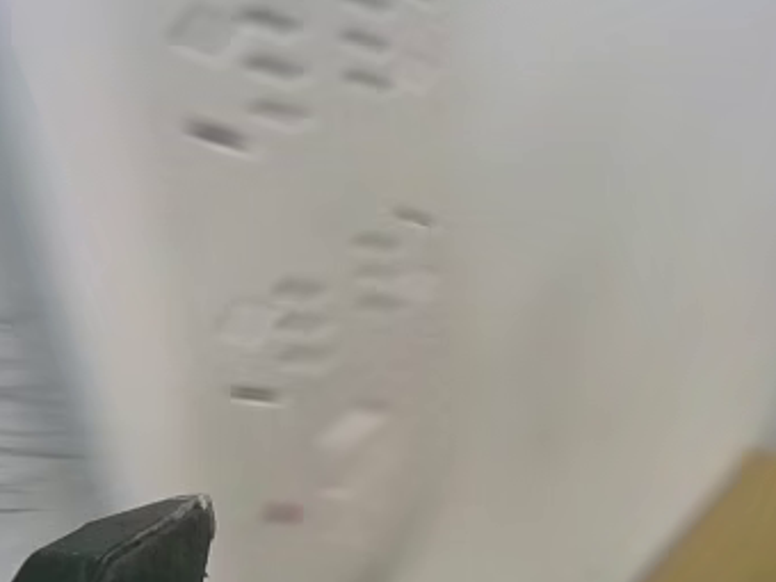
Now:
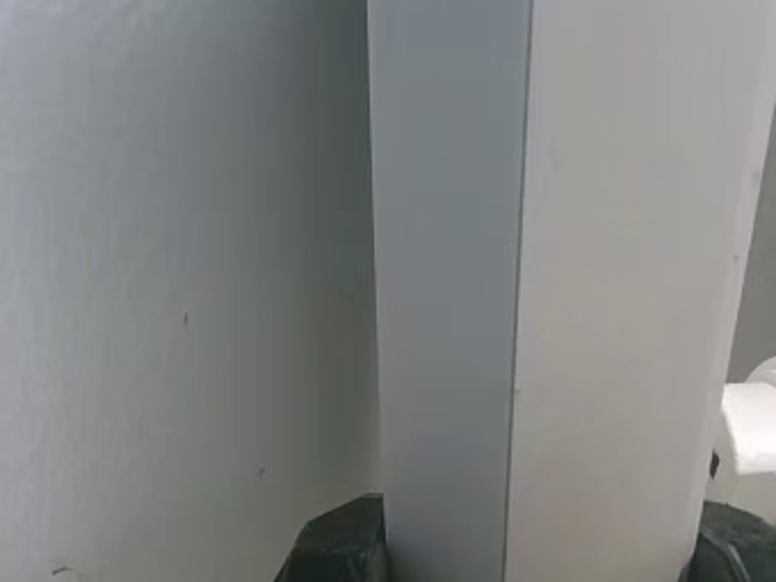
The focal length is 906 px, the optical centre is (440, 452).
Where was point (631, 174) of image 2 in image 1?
out of view
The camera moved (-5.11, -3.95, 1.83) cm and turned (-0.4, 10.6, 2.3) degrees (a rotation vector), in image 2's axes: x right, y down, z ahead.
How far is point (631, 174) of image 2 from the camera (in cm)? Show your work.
Match in image 1: out of view, so can't triangulate
Estimated depth ≈ 6.4 cm
